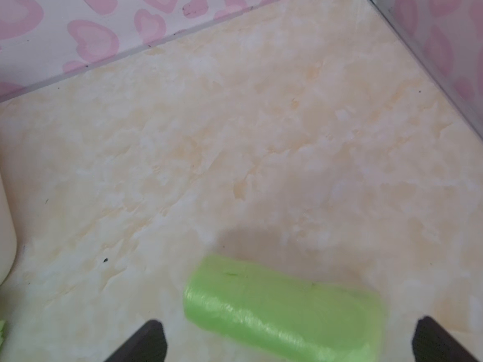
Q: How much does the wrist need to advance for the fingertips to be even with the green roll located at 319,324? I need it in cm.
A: 6.3 centimetres
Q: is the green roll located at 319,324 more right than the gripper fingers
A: yep
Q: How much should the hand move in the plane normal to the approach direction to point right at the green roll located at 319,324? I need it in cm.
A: right by 2.3 centimetres and down by 7.8 centimetres
